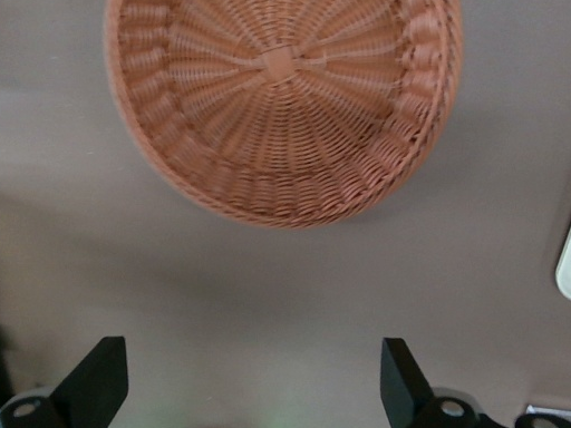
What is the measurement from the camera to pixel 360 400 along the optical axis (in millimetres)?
558

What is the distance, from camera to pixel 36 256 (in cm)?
53.3

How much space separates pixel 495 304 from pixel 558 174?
15.6 cm

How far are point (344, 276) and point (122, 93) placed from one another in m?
0.29

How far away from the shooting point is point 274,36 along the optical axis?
38.3 cm

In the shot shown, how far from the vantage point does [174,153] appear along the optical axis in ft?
1.35

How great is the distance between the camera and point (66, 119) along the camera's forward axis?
45.5 centimetres

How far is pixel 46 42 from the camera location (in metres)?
0.42

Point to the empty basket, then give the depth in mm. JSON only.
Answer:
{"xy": [281, 70], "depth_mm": 395}

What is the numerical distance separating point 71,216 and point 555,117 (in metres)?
0.52

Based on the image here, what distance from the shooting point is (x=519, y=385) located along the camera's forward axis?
1.687 ft

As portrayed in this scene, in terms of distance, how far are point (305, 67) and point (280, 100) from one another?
38 mm

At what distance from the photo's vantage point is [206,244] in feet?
1.62

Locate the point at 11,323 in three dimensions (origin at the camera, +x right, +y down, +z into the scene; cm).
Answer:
(-36.8, 14.7, 58.4)

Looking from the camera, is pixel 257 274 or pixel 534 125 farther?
pixel 257 274

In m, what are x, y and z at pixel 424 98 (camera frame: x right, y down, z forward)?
(0.115, -0.096, 0.355)

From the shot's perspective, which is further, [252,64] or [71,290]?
[71,290]

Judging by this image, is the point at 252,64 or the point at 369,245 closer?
the point at 252,64
